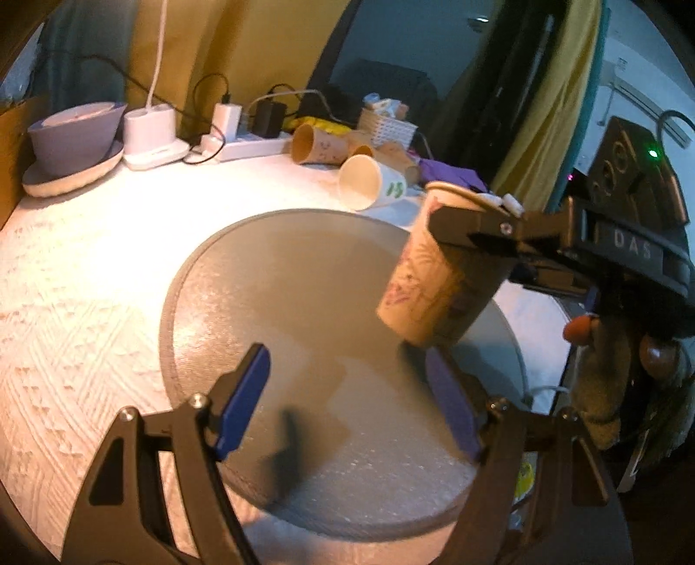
**Estimate how far from the lens point (134, 174) is. Report lengths in cm.**
roughly 25.0 cm

**Which object has the greater depth, point (226, 270) or point (302, 373)?**
point (226, 270)

**How far off is point (134, 267) from whoever took this picture (cm)?**
roughly 15.6 cm

**Would point (445, 355) be more than 6 cm from the camera in this shot?**
yep

